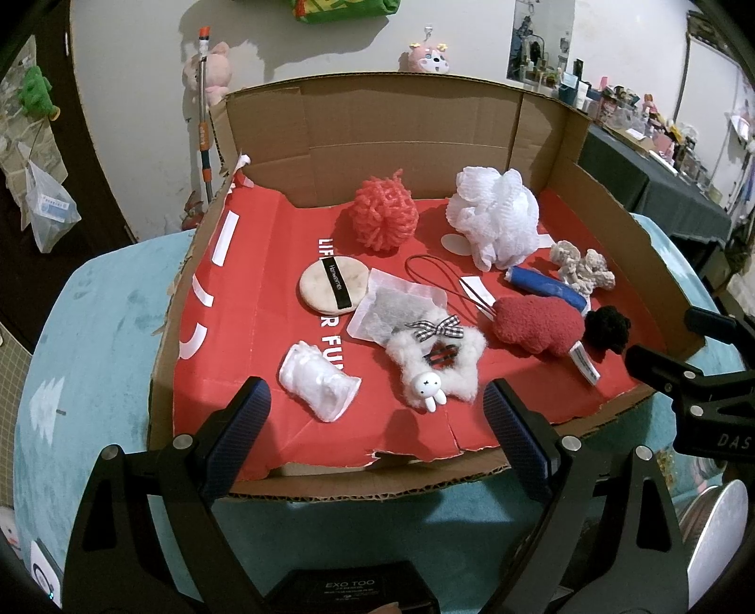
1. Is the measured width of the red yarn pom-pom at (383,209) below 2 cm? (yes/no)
No
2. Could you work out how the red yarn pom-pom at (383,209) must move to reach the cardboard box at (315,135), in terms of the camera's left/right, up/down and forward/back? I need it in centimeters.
Left by 5.9 cm, then up by 8.3 cm, then forward by 2.7 cm
